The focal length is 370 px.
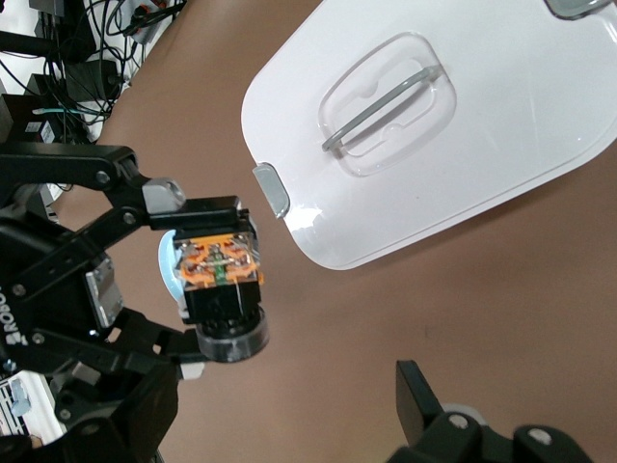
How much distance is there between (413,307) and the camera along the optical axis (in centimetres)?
52.9

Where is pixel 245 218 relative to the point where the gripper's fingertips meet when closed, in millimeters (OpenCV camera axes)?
(-35, -70, 95)

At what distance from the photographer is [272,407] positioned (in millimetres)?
764

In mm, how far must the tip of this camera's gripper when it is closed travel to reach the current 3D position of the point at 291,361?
567

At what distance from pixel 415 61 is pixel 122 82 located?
2.419 feet

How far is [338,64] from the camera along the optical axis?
353mm

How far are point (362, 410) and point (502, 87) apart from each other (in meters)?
0.541

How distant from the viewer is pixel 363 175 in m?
0.363

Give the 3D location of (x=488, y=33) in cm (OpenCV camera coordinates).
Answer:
(13.3, -14.9, 27.6)

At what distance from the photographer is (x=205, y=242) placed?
25.0cm

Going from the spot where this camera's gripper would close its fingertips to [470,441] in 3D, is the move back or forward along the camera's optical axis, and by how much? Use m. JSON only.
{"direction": "back", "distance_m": 0.067}

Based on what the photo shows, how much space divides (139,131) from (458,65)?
2.381ft

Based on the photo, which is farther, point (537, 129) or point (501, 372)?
point (501, 372)

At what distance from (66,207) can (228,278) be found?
1.139 m

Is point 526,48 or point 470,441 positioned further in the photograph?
point 526,48

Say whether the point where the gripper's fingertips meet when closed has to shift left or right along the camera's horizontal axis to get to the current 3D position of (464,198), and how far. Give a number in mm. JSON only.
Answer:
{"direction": "right", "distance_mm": 141}

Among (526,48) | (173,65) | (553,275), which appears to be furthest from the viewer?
(173,65)

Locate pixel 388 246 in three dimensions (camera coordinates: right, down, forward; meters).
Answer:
(0.076, 0.013, 0.369)

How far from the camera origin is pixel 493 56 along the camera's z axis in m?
0.278

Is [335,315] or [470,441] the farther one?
[335,315]

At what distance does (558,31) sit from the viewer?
0.826ft

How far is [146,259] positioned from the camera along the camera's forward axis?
92.7 cm

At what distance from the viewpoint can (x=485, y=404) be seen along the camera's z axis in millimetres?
499

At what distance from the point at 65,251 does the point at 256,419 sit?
675mm

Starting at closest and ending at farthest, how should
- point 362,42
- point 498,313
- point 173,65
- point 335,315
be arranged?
point 362,42
point 498,313
point 335,315
point 173,65

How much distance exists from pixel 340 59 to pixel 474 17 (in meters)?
0.120

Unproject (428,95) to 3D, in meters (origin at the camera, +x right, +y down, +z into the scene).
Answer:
(0.099, -0.116, 0.312)
